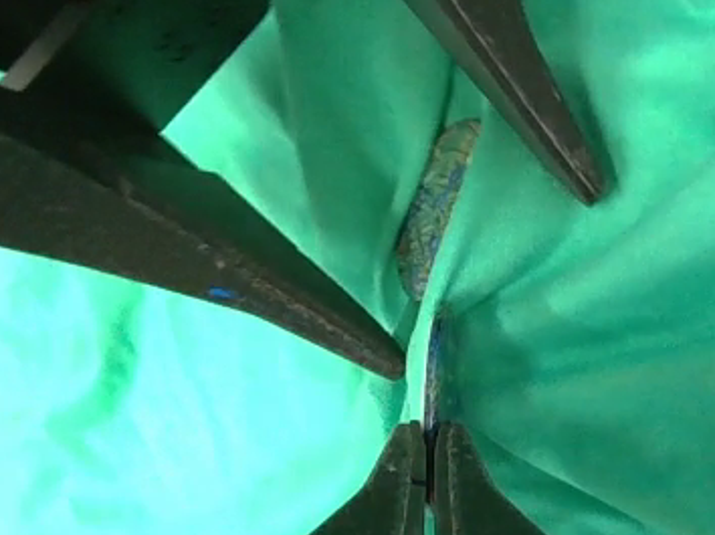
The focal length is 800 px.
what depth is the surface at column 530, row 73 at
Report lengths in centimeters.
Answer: 14 centimeters.
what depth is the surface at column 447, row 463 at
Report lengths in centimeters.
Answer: 12 centimeters.
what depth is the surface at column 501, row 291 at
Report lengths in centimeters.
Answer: 17 centimeters.
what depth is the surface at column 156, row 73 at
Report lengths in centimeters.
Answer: 17 centimeters.
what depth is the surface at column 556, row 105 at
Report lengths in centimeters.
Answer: 15 centimeters.
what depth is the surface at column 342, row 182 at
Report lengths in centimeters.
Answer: 20 centimeters.
